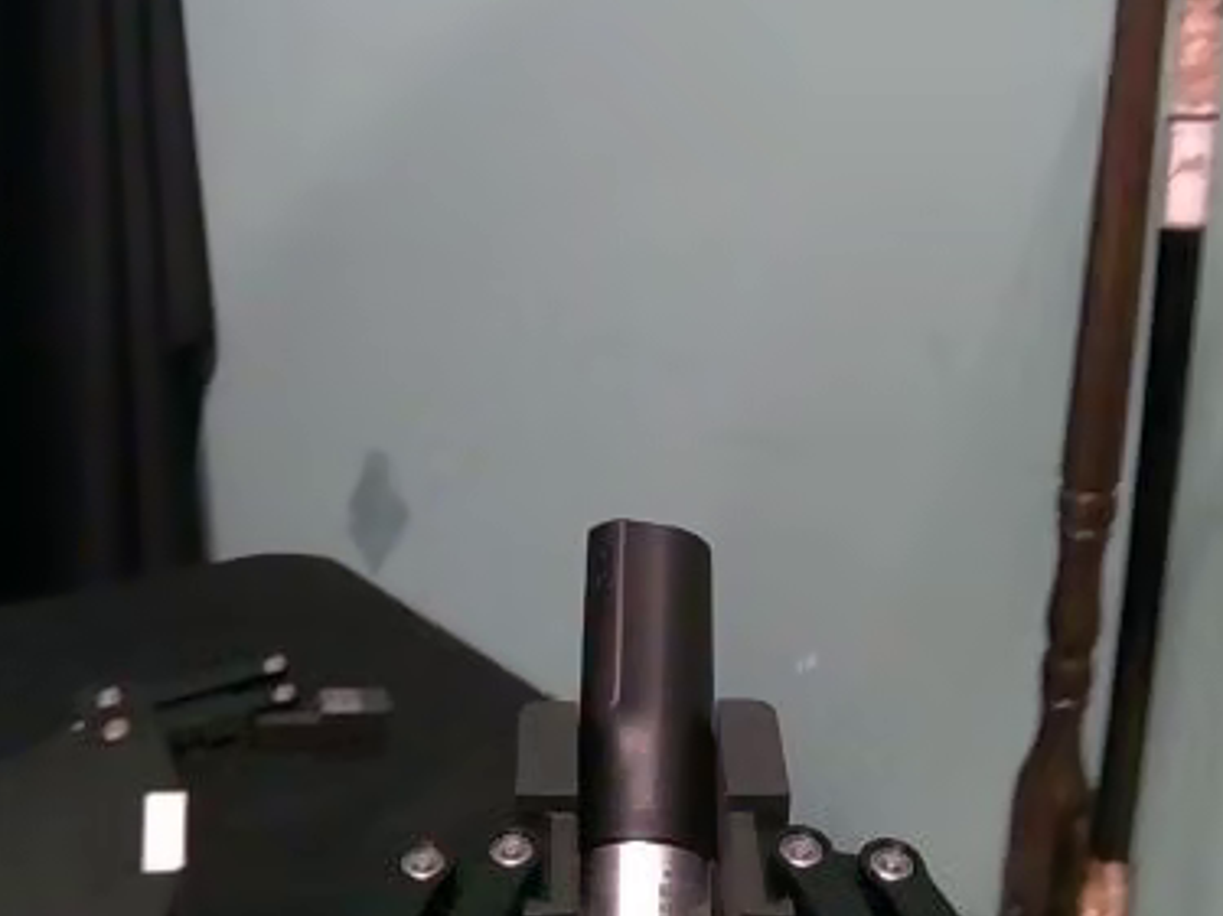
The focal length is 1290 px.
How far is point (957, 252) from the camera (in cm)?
44.2
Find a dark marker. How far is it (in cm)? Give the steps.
Location: (650, 774)
Endpoints: (578, 761), (715, 764)
Apparent size = √((715 - 578)² + (764 - 761)²) = 137 px
Real size ≈ 1.7 cm
Depth = focal length · real size / apparent size = 1290 · 1.7 / 137 = 16.0 cm
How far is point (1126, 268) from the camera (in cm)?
28.5
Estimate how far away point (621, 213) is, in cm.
56.8
